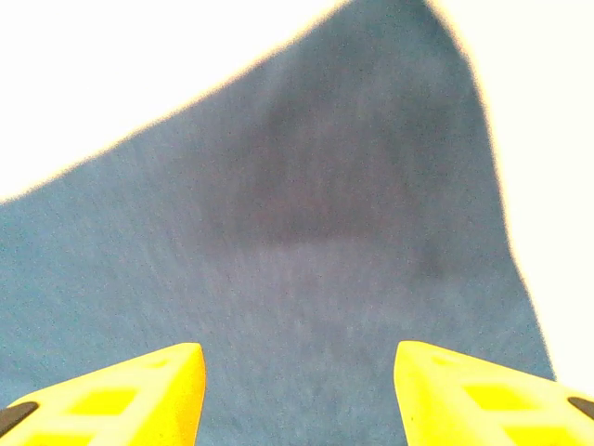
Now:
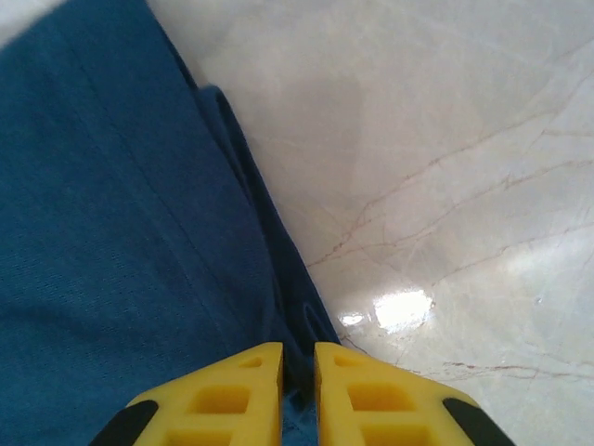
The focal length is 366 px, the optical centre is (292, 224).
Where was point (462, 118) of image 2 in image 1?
out of view
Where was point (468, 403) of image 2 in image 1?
on the gripper
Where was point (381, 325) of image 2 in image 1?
out of view
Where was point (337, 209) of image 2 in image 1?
out of view
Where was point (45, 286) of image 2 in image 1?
out of view
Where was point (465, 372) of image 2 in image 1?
out of view
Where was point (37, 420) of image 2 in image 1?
out of view
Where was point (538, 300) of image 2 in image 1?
out of view
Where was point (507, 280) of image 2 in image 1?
out of view
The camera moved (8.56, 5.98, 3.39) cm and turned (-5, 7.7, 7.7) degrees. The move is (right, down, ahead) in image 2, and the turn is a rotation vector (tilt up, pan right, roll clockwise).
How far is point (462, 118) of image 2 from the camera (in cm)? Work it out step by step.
Match in image 1: out of view, so can't triangulate
Depth ≈ 9.4 cm
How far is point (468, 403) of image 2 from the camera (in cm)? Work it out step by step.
Match in image 1: it moves with the camera, so can't triangulate
Depth ≈ 6.2 cm
